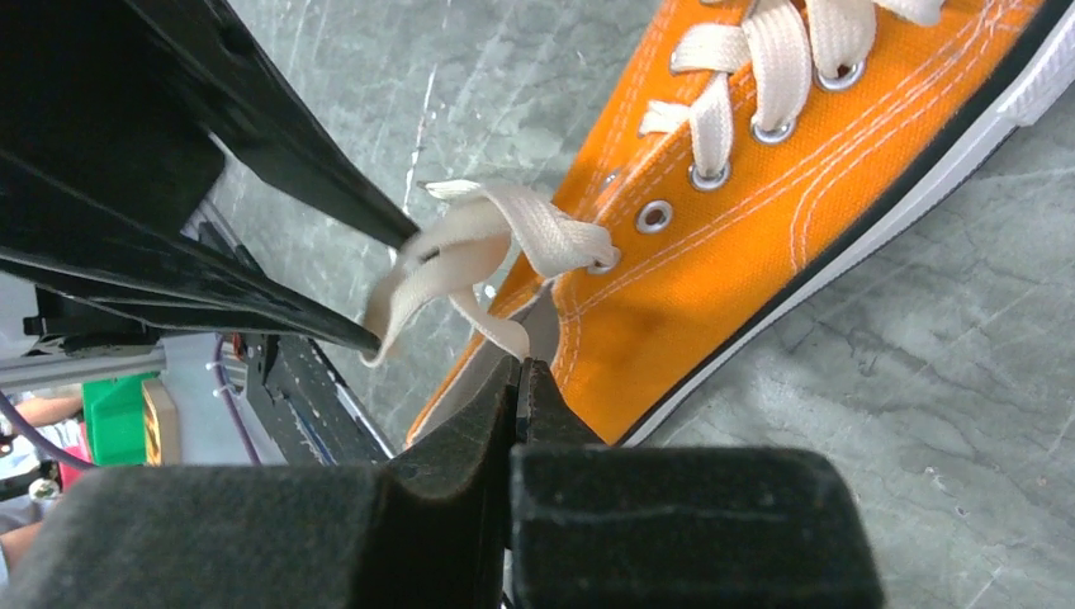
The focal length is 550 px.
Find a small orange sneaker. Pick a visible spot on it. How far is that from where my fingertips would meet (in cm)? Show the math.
Where the fingertips would meet: at (526, 371), depth ≈ 14.9 cm
Small orange sneaker: at (800, 119), depth ≈ 12.0 cm
Ahead = object depth - fingertip depth = 12.0 - 14.9 = -2.9 cm
Right of the fingertips ≈ 6.1 cm
Down from the fingertips ≈ -5.8 cm
Straight-line distance = √(ahead² + right² + down²) = √((-2.9)² + 6.1² + (-5.8)²) = 8.9 cm
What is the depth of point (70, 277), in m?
0.139
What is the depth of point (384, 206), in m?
0.163
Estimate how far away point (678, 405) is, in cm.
19.1
